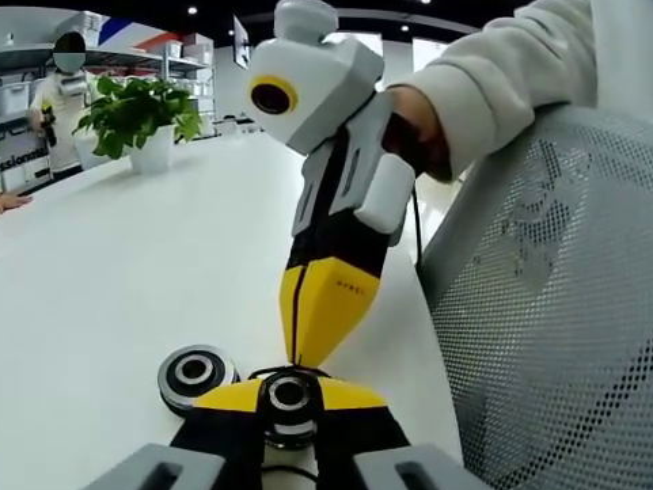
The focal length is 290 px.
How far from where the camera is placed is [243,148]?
3.125 ft

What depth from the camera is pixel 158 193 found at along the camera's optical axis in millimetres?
475

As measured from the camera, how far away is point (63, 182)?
73.1cm

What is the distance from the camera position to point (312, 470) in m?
0.10

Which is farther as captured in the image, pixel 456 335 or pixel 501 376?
pixel 456 335

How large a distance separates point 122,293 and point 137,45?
162.88 inches

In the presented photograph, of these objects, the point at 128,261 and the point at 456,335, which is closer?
the point at 456,335

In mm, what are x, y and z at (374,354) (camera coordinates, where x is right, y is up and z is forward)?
(30, -67, 165)

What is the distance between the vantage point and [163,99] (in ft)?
1.91

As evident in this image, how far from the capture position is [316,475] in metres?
0.10

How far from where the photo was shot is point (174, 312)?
18.8 centimetres

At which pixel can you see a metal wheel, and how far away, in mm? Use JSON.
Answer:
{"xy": [291, 403], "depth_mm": 114}

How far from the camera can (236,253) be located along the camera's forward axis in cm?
27.3

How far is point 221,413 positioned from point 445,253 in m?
0.23

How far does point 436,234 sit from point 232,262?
7.77 inches

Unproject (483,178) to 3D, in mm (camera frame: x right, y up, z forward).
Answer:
(145, 60, 228)

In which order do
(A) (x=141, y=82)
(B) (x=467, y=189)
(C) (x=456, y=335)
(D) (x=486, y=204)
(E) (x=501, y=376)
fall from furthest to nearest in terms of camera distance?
(A) (x=141, y=82), (B) (x=467, y=189), (D) (x=486, y=204), (C) (x=456, y=335), (E) (x=501, y=376)

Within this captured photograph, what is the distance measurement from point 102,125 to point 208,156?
369 mm
